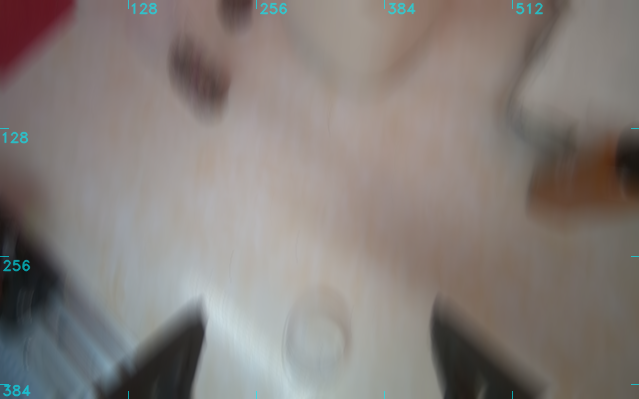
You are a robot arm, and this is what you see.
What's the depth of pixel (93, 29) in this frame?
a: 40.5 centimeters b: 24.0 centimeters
a
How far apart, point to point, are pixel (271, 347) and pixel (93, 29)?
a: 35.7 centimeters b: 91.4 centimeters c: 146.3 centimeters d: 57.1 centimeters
d
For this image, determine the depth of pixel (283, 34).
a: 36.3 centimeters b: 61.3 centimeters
a
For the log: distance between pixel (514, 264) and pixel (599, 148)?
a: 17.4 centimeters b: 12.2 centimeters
b
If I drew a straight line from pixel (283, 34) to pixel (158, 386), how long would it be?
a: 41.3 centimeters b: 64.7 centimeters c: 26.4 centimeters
a
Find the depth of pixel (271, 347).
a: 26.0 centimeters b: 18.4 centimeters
a
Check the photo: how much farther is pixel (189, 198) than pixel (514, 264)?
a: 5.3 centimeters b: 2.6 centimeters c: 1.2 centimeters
a
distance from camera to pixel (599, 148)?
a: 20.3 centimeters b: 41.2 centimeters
a
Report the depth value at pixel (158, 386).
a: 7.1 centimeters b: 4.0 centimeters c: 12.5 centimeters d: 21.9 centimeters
a
